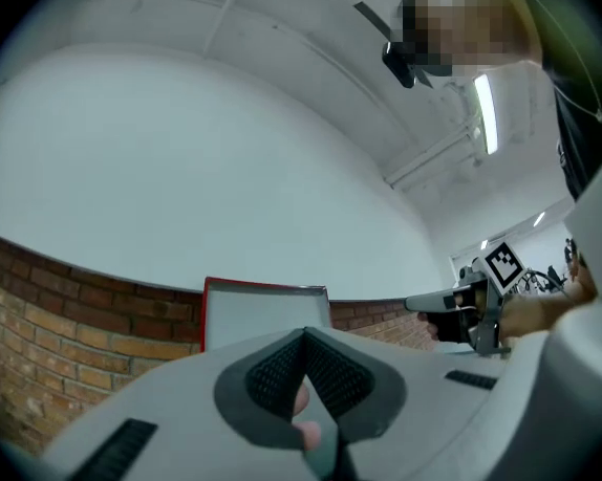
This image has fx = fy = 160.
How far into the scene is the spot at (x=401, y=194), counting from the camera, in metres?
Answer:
Approx. 2.08 m
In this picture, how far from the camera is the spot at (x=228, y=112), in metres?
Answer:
Approx. 0.61 m
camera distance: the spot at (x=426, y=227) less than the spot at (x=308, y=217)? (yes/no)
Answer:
No
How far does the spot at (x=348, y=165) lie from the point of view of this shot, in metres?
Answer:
Approx. 1.18 m
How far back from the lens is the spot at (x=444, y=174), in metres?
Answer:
Approx. 1.98 m
